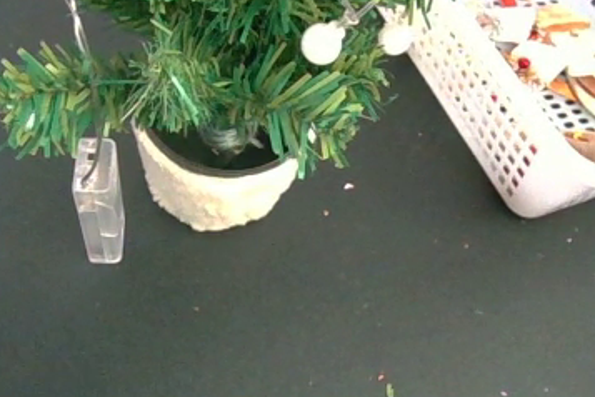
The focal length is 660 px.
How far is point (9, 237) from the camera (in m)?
0.369
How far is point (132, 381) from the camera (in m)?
0.343
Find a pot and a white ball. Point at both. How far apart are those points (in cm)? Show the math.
Pot: pixel (209, 197), depth ≈ 35.4 cm
White ball: pixel (320, 42), depth ≈ 24.3 cm
Offset across the image ≈ 7.9 cm
Depth offset = 35.4 - 24.3 = 11.1 cm
Distance = √(offset across the image² + depth offset²) = √(7.9² + 11.1²) = 13.6 cm
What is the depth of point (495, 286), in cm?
42.0
